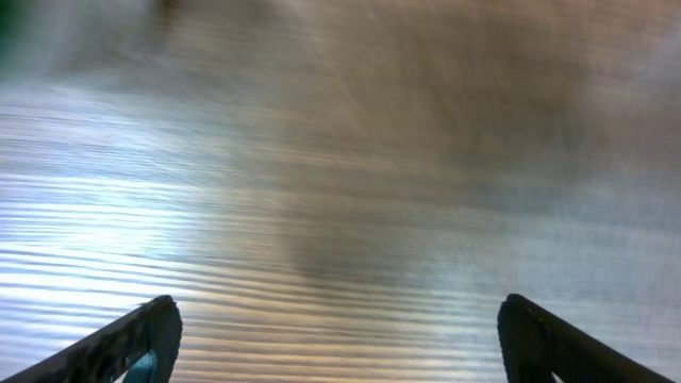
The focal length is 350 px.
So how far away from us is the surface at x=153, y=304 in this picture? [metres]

around 0.086 m

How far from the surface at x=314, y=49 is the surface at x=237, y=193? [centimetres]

around 6.6 cm

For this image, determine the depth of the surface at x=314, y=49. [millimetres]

around 128 mm

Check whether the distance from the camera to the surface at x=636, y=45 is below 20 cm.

yes

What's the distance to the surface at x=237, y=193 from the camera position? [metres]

around 0.148 m

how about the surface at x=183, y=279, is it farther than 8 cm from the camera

yes

